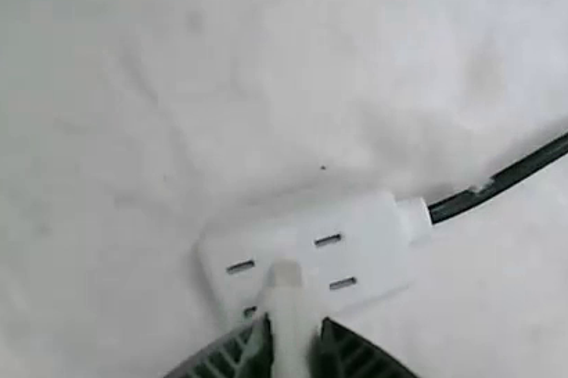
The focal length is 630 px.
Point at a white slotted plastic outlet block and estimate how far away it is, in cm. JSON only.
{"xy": [348, 240], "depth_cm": 15.2}
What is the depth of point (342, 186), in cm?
15.4
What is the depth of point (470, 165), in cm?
15.0
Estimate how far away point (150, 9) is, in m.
0.14
